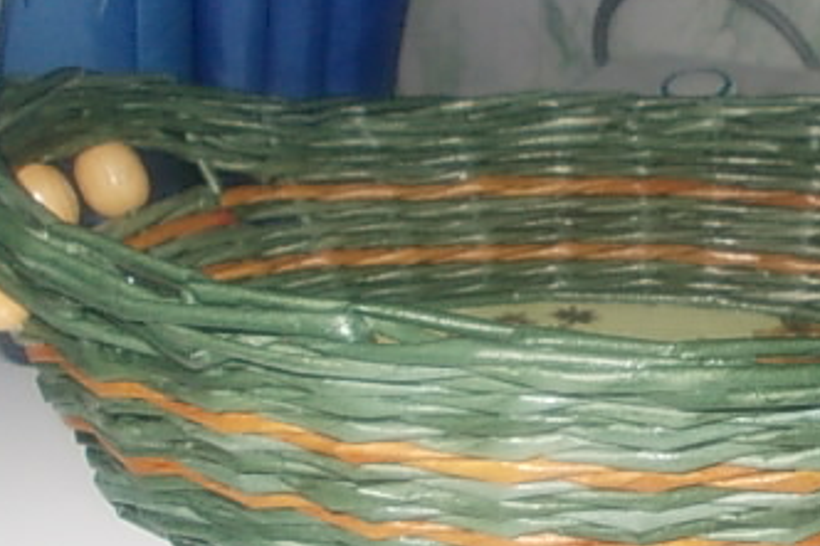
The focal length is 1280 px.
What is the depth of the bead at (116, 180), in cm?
35.3
